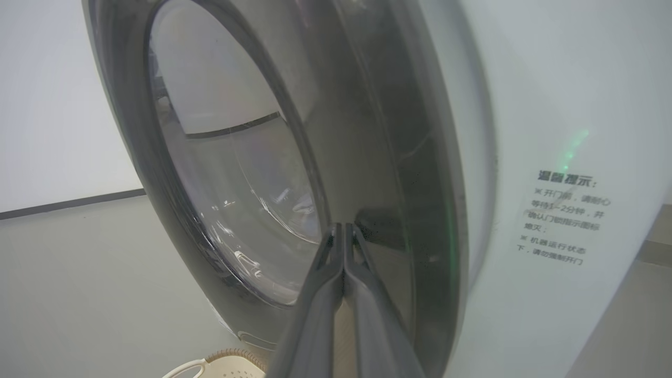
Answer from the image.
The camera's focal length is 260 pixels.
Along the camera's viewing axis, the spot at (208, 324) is 64.6 centimetres out.
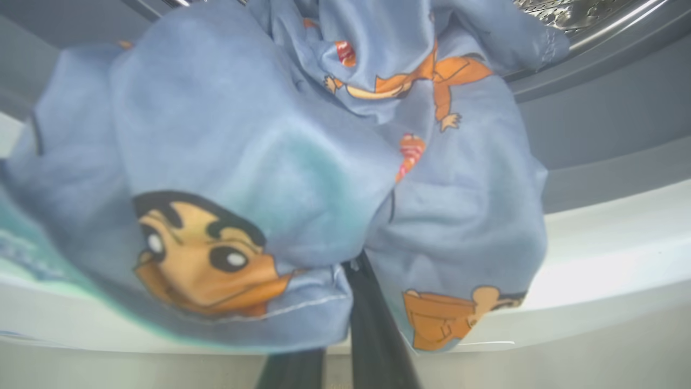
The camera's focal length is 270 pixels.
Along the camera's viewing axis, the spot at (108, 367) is 27.8 centimetres out.
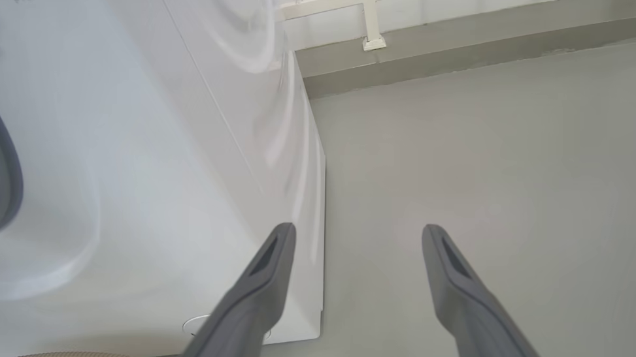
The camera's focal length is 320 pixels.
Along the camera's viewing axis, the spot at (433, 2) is 95.0 centimetres out.
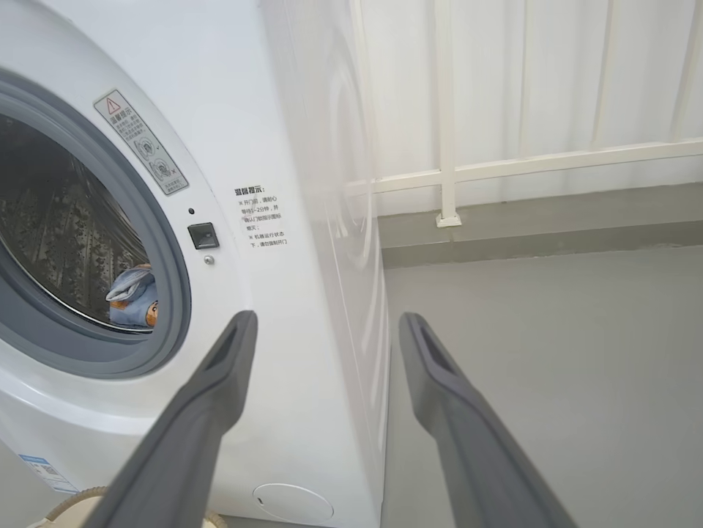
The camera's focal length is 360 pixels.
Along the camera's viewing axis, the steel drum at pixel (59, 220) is 54.0 centimetres out.
